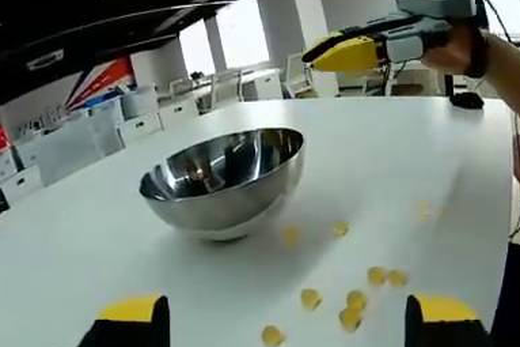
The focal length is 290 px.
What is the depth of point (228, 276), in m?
0.263
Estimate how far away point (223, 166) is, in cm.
37.8
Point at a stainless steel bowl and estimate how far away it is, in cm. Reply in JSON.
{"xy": [208, 177], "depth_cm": 36.6}
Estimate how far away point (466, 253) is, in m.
0.215
